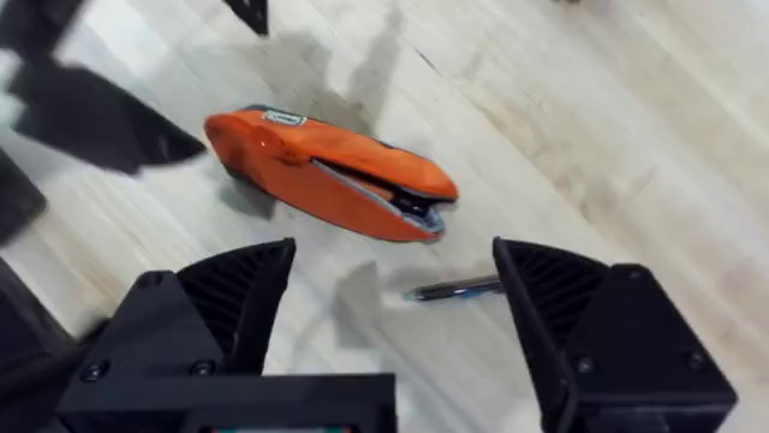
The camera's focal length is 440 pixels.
### How wide is the bag from the gripper's point of view? Round it. Tell me briefly.
Looks like 8 cm.

### How long is the bag, as best you can tell? Round it. Tell me briefly.
Looks like 22 cm.

